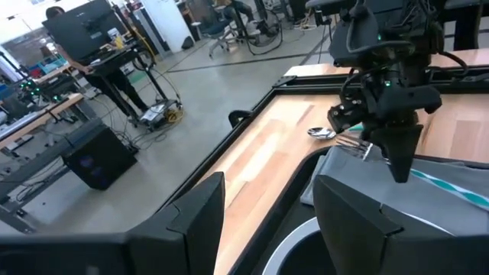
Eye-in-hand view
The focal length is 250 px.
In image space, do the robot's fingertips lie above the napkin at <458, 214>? Yes
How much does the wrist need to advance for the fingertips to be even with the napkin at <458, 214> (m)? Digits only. 0.161
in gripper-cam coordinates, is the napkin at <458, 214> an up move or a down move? down
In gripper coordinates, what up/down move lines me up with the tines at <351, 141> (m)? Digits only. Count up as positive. -0.111
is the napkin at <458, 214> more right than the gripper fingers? Yes
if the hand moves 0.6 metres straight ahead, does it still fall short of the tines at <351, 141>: No
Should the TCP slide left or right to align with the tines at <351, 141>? right
